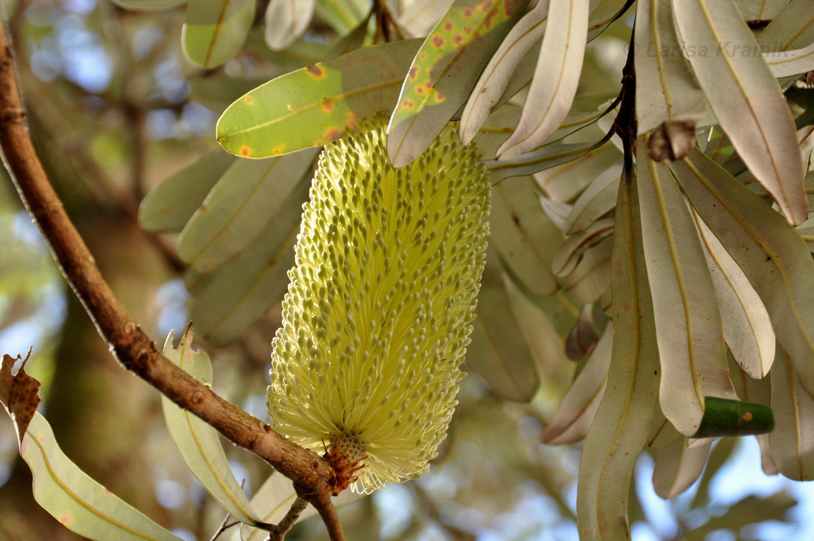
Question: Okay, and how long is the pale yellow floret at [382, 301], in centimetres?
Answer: Approximately 12 cm.

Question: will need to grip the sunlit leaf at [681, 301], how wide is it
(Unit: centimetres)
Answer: Something like 2 cm.

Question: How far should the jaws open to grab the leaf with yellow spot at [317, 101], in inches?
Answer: 1 in wide.

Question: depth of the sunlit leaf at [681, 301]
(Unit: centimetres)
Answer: 26 cm.

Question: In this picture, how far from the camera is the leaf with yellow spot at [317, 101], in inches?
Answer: 11 in, roughly.

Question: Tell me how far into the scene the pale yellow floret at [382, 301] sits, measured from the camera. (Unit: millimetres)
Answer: It's 271 mm away.

